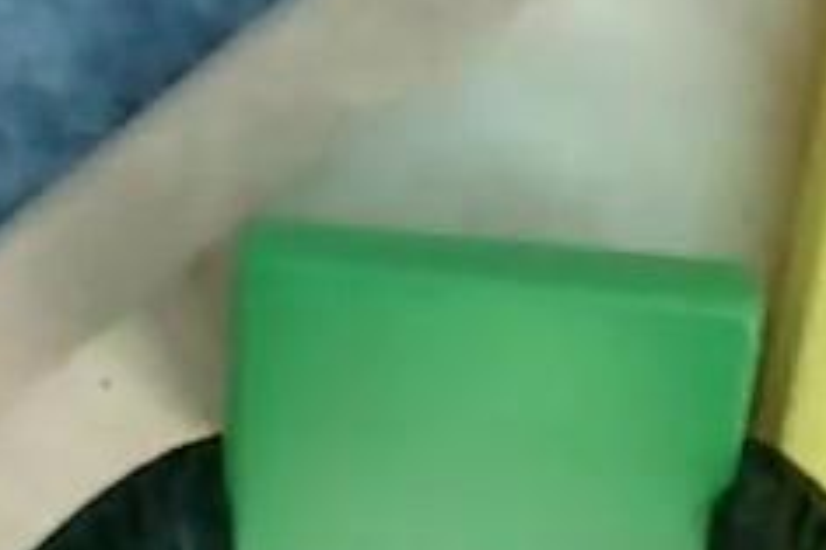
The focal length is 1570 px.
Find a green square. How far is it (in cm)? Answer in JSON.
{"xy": [481, 432], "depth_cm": 10.9}
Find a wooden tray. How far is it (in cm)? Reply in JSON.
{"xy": [558, 47], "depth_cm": 11.5}
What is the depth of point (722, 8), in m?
0.114
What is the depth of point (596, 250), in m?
0.110
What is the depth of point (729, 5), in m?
0.114
